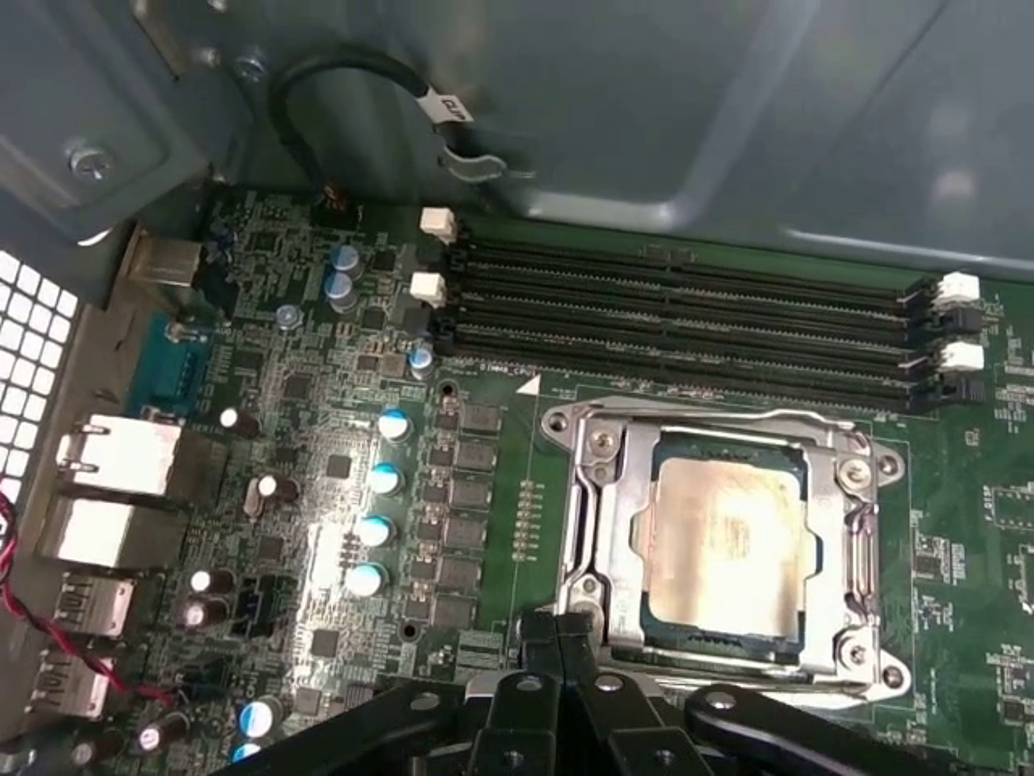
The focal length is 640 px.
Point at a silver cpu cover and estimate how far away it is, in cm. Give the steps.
Position in the image: (731, 550)
Endpoints: (563, 552), (876, 552)
Apparent span = 876 - 563 = 313 px
True span ≈ 8.3 cm
Depth = focal length × true span / apparent span = 640 × 8.3 / 313 = 17.0 cm
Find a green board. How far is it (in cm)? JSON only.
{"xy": [317, 380], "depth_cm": 18.3}
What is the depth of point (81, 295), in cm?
14.9
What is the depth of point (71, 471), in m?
0.15
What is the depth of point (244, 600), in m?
0.16
